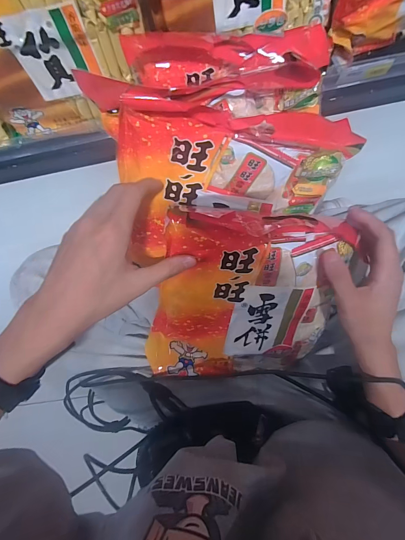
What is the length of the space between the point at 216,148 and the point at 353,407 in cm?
35.1

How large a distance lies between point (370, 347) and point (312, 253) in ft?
0.379

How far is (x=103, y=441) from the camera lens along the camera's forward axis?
0.532m

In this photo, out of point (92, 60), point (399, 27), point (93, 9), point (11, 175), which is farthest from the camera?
point (11, 175)

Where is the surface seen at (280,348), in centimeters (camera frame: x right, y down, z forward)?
(10.8, 10.8, 42.1)

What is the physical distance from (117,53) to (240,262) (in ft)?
1.119

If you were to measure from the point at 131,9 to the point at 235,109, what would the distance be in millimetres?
189

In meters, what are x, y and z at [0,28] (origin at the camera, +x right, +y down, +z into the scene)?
(-0.241, -0.288, 0.363)

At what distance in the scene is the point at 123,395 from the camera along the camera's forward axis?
0.462m

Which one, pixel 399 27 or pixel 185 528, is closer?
pixel 185 528

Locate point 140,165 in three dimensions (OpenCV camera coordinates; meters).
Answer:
(-0.065, -0.109, 0.317)

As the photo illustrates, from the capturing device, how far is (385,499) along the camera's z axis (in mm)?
272

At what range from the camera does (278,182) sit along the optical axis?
336 millimetres

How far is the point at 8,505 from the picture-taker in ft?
0.793

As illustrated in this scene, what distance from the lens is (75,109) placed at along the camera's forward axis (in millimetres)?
486

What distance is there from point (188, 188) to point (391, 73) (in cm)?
41.0

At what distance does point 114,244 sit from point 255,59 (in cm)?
31.7

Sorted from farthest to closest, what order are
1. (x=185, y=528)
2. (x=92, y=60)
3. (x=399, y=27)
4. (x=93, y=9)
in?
(x=399, y=27)
(x=92, y=60)
(x=93, y=9)
(x=185, y=528)

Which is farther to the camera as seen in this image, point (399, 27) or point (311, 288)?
point (399, 27)

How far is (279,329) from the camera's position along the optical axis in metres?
0.396

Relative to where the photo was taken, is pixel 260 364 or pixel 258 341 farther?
pixel 260 364

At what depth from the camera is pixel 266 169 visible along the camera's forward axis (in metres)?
0.320

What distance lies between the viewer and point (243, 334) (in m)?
0.389
